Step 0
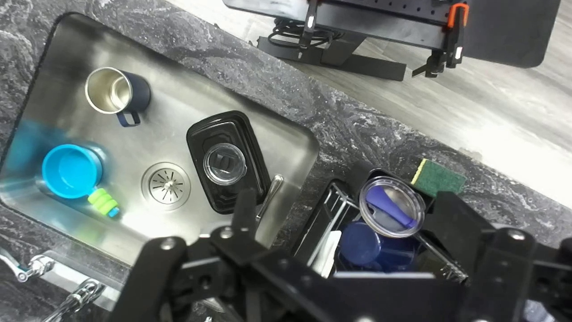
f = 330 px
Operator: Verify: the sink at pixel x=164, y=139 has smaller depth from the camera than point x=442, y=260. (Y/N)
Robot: N
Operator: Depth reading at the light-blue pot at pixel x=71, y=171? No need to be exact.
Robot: about 75 cm
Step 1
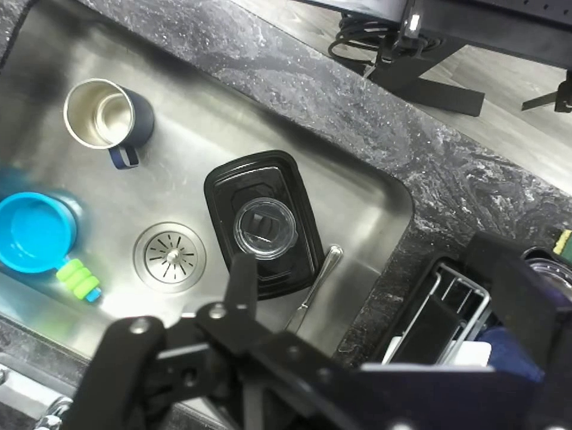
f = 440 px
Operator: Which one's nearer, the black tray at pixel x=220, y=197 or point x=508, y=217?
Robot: point x=508, y=217
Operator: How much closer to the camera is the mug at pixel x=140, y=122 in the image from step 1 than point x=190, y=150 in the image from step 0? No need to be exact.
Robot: 12 cm
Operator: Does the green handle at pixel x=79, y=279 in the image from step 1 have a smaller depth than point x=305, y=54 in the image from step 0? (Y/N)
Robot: Y
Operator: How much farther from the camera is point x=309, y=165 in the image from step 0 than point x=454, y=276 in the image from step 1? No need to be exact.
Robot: 25 cm
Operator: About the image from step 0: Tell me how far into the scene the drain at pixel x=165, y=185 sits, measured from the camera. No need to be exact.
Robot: about 76 cm
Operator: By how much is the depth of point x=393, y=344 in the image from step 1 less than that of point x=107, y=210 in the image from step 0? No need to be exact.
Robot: 20 cm
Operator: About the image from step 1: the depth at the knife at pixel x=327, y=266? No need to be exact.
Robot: about 69 cm
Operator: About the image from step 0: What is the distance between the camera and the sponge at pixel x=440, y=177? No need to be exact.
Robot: about 59 cm
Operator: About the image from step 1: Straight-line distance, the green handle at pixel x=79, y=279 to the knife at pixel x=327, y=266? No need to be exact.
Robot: about 37 cm
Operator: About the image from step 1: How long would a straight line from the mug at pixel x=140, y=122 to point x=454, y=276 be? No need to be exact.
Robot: about 44 cm
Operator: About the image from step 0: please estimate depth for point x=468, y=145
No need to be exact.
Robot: about 151 cm
